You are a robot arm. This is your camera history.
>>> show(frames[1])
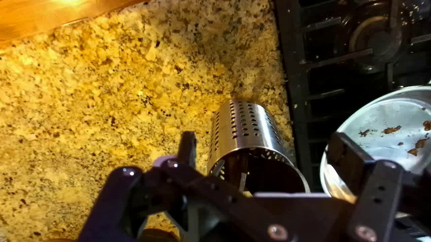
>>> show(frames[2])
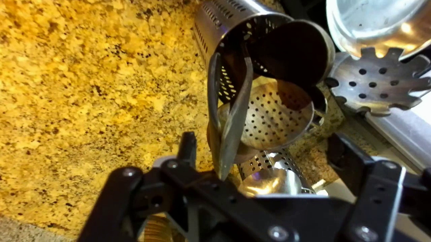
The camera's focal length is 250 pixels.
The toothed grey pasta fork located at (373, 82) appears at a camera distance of 23 centimeters.
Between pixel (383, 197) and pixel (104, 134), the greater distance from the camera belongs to pixel (104, 134).
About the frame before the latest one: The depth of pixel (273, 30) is 41 centimeters.
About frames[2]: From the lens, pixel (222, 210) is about 8 centimeters away.
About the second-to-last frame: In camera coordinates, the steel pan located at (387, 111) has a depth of 43 centimeters.
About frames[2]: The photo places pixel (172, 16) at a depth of 40 centimeters.
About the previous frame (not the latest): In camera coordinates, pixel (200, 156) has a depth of 52 centimeters.
